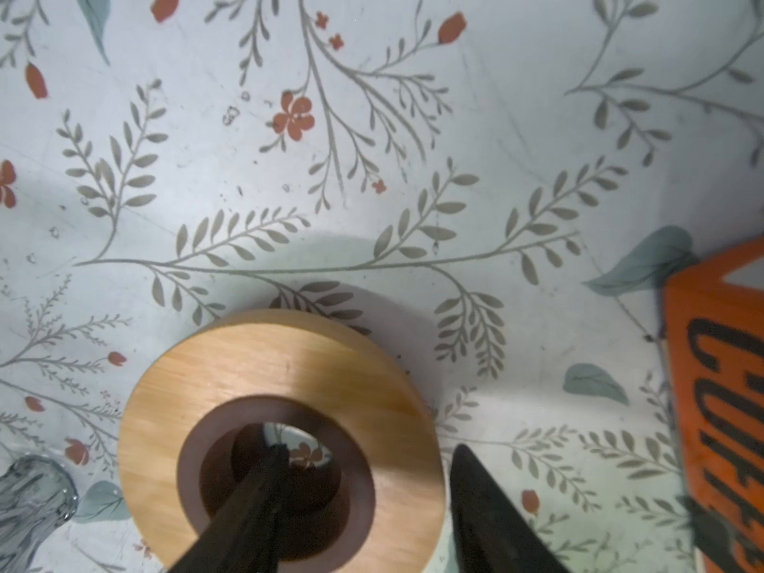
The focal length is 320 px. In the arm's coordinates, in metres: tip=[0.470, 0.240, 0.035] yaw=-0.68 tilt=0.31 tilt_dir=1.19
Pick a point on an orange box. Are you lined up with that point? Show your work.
Orange box: pixel (747, 293)
Where the gripper would land: (367, 462)
Gap right in the image ≈ 0.091 m
Gap up in the image ≈ 0.049 m
Image right, in the arm's axes = (cos(yaw), sin(yaw)) = (cos(-0.68), sin(-0.68)) = (0.778, -0.629)
Image up, in the arm's axes = (-sin(yaw), cos(yaw)) = (0.629, 0.778)
Move = gap right × image right + gap up × image up = 0.091 × (0.778, -0.629) + 0.049 × (0.629, 0.778) = (0.102, -0.019) m
Target = tip + move = (0.470, 0.240) + (0.102, -0.019) = (0.572, 0.221) m
Distance to move = √(0.102² + (-0.019)²) = 0.104 m
Lined up (within 0.02 m)? 0.104 ≥ 0.02, so no
